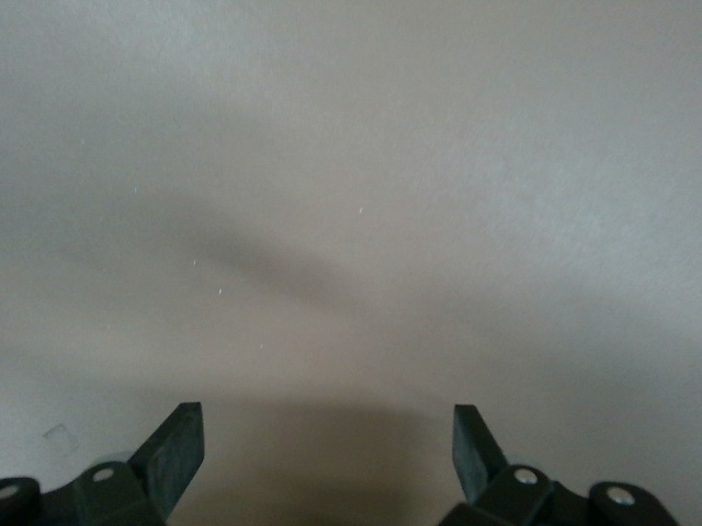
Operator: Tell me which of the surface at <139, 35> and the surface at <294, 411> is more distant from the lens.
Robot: the surface at <294, 411>
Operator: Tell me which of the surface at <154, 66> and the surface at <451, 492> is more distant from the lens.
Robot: the surface at <451, 492>
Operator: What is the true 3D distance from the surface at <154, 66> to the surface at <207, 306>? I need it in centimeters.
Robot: 15.4 centimetres
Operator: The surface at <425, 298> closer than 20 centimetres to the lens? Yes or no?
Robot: no
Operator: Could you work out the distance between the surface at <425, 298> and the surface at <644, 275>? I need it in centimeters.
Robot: 14.7 centimetres
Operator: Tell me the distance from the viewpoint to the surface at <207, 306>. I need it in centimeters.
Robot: 29.1 centimetres
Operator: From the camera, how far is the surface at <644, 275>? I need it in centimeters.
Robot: 28.2 centimetres
